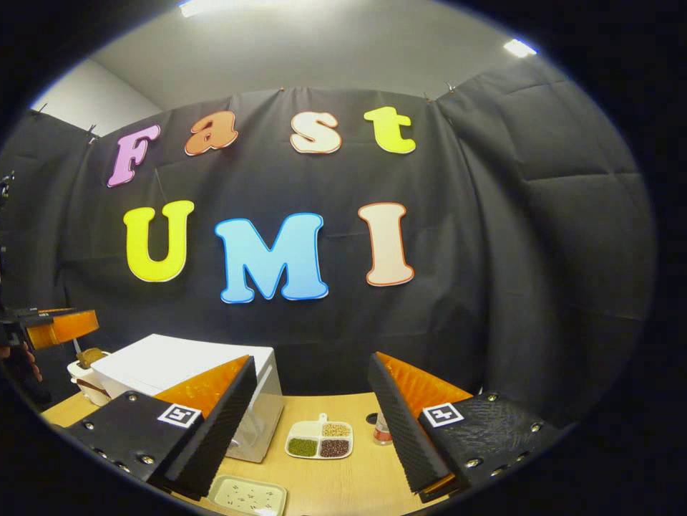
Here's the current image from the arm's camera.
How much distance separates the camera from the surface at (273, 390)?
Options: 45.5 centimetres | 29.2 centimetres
45.5 centimetres
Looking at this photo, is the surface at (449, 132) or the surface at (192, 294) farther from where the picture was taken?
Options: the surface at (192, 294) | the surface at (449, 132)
the surface at (449, 132)
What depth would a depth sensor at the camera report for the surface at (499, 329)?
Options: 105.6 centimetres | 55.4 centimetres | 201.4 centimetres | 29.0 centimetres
55.4 centimetres
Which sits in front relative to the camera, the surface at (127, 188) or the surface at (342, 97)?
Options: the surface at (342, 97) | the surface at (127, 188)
the surface at (127, 188)
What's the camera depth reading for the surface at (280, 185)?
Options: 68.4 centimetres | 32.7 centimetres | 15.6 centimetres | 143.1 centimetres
68.4 centimetres
